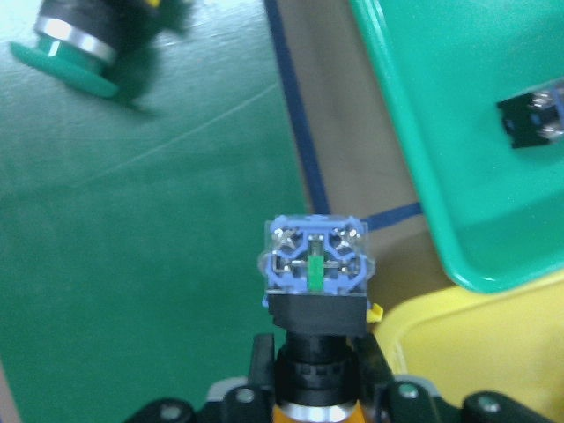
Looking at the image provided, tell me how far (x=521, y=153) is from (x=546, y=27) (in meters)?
0.073

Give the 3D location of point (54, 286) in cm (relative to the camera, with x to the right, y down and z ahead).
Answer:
(-10.1, 3.3, 17.9)

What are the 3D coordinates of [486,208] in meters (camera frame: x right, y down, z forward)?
(0.121, -0.002, 0.246)

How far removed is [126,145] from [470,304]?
0.644 ft

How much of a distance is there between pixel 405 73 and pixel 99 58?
0.533 feet

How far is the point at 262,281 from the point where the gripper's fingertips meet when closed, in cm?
4.0

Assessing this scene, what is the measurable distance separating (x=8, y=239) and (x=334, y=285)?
143mm

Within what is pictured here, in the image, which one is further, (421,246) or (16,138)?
(421,246)

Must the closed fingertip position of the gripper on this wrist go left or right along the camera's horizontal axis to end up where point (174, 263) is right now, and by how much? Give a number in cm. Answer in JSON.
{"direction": "left", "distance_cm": 6.0}

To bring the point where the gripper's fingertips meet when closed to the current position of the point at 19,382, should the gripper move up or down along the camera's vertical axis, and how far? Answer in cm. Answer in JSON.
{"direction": "down", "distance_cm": 2.0}

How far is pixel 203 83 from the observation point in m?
0.170

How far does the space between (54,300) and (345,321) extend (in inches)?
5.19

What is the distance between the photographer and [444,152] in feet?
0.792

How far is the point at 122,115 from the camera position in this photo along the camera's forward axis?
171 mm

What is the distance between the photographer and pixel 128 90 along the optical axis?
0.170 metres

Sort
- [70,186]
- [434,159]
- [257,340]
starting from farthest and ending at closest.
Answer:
1. [434,159]
2. [70,186]
3. [257,340]

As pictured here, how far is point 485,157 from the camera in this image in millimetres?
243

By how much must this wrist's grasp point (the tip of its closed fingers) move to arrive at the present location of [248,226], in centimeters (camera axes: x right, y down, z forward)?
(-2.7, -5.1, 1.8)

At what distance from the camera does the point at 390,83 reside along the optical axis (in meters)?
0.212

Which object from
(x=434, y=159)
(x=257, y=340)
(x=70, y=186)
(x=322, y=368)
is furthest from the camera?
(x=434, y=159)

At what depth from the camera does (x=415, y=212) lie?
25.1 centimetres

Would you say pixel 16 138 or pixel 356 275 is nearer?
pixel 356 275

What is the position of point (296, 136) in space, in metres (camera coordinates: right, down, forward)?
(0.008, -0.045, 0.244)

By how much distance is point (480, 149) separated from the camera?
242 mm

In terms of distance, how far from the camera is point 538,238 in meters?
0.237

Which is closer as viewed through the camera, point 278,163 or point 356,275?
point 356,275

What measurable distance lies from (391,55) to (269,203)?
10.6 cm
